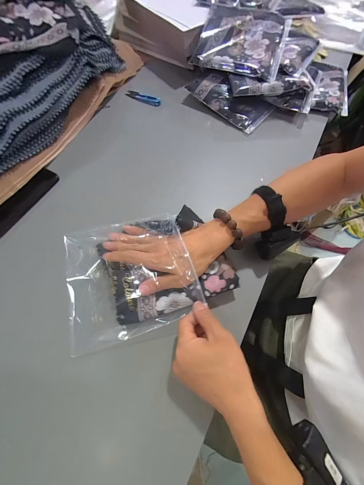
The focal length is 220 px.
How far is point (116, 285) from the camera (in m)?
0.320
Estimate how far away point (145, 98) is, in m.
0.558
